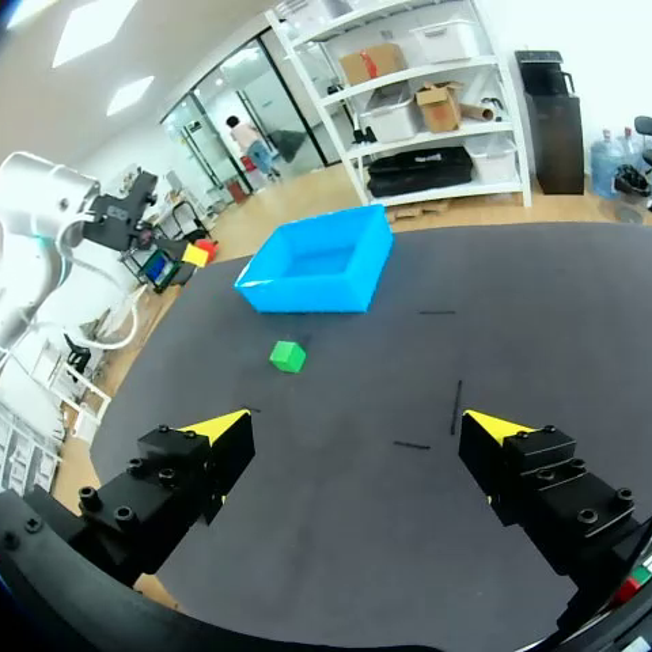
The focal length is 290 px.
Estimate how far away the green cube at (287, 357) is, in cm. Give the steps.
Real size: about 4.9 cm
Edge pixels: (269, 357), (306, 357)
Size in the image = 306 - 269 = 37 px
Depth = focal length * real size / size in the image = 290 * 4.9 / 37 = 38.4 cm
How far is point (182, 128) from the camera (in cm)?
326.2
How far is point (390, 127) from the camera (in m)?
1.378
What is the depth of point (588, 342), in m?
0.237
